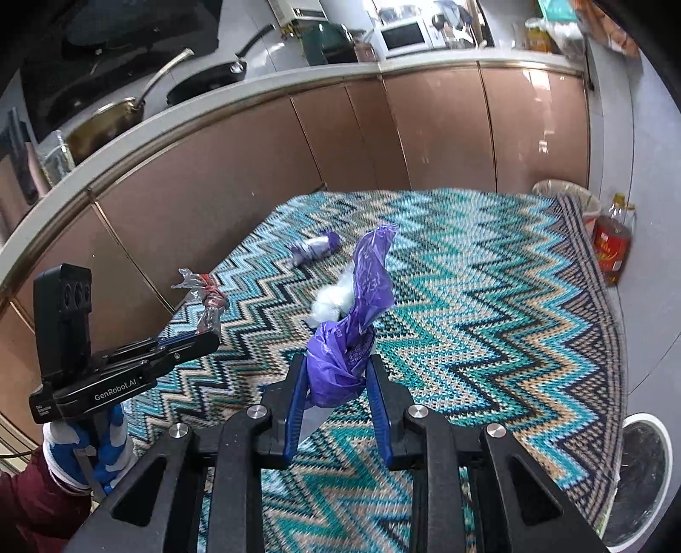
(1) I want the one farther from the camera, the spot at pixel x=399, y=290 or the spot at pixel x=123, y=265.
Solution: The more distant is the spot at pixel x=123, y=265.
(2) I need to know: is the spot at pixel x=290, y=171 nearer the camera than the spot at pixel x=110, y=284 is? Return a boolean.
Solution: False
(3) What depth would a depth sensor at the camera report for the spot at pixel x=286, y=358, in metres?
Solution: Approximately 0.260m.
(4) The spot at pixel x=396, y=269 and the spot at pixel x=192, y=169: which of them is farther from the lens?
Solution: It's the spot at pixel x=192, y=169.
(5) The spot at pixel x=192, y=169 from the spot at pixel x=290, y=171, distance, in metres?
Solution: About 0.284m, straight-line.
